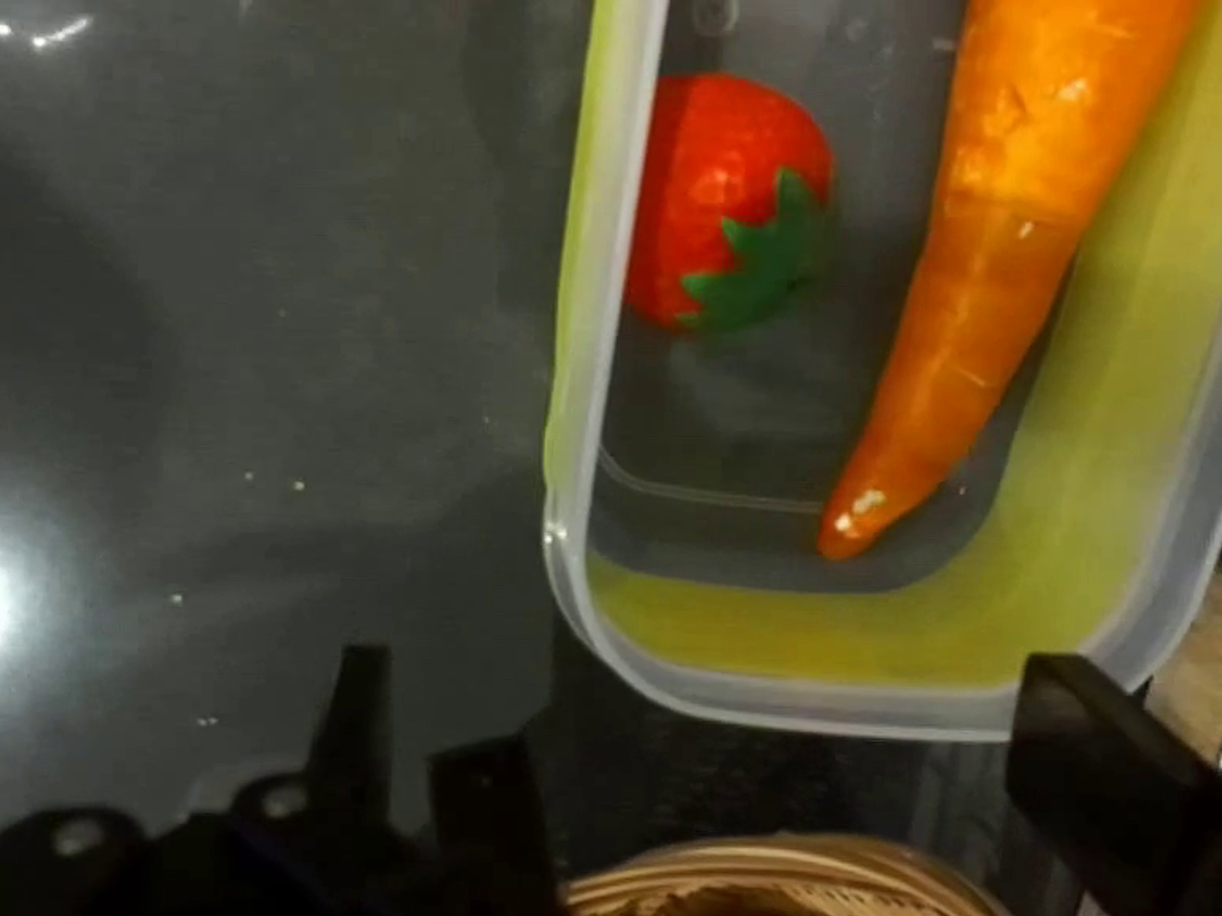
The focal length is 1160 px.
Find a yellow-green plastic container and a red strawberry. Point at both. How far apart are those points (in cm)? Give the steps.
Yellow-green plastic container: at (794, 642), depth: about 22.2 cm
Red strawberry: at (723, 190), depth: about 18.9 cm
Difference across the image: about 7.8 cm
Depth difference = 22.2 - 18.9 = 3.3 cm
Straight-line distance = sqrt(difference across the image^2 + depth difference^2) = sqrt(7.8^2 + 3.3^2) = 8.5 cm
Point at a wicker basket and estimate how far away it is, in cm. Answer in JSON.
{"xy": [794, 874], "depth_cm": 21.0}
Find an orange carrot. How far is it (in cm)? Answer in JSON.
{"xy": [1000, 270], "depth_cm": 21.3}
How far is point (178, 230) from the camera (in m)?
0.229
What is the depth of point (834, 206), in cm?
23.8
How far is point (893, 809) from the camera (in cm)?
29.2
